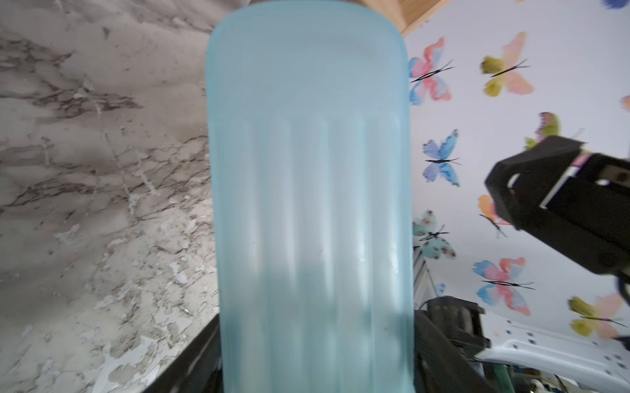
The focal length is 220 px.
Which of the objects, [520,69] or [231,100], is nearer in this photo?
[231,100]

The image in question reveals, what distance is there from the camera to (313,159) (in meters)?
0.061

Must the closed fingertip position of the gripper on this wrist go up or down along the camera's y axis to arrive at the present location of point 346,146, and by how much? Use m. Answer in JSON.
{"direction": "up", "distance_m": 0.065}

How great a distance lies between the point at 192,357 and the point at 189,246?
6.97 inches

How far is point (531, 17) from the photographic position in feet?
1.485

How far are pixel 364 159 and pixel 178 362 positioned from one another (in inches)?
3.13

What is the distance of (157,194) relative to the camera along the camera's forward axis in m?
0.213

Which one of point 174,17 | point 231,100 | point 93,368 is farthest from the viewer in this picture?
point 174,17

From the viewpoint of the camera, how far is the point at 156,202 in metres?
0.210

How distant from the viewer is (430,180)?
2.116 feet

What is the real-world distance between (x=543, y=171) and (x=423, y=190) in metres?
0.564

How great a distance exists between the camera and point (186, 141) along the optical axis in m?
0.248

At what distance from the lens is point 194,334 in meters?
0.205

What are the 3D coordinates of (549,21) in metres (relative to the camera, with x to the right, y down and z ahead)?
(0.463, -0.338, 0.441)

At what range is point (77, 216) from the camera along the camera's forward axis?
0.557 feet

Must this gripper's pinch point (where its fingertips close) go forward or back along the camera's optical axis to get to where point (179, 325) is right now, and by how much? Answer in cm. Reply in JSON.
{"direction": "forward", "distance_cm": 10.3}

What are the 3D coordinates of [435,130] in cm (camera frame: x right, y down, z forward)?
(31.9, -17.9, 60.1)

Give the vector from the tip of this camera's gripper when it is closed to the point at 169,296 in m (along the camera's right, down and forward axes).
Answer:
(-0.134, 0.031, 0.103)

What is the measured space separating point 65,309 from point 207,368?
16.0 centimetres

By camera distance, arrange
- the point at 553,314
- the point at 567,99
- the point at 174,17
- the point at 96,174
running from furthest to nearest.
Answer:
the point at 553,314, the point at 567,99, the point at 174,17, the point at 96,174

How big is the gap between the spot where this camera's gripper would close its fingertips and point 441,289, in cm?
76.3

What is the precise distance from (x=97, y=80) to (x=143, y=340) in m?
0.220

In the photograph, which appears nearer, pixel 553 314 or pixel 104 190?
pixel 104 190

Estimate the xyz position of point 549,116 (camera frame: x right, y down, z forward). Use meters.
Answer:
(0.499, -0.171, 0.476)

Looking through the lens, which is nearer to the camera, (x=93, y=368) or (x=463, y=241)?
(x=93, y=368)

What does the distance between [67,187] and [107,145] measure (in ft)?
0.145

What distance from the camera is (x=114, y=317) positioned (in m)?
0.170
